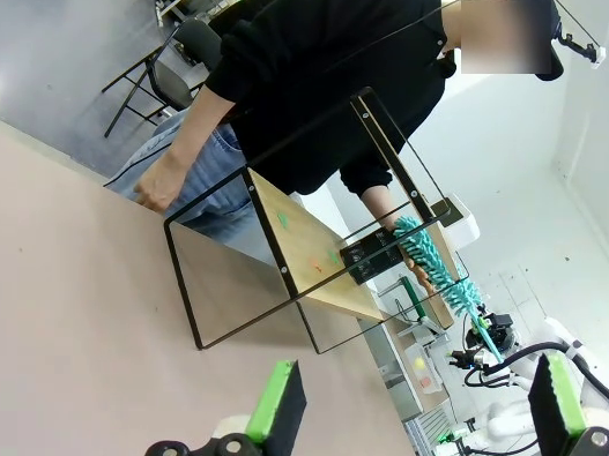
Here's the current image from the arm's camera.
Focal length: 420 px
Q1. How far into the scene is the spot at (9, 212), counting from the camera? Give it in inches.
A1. 16.2 inches

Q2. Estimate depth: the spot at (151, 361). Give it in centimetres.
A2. 53.6 centimetres

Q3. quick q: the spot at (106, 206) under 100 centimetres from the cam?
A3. Yes

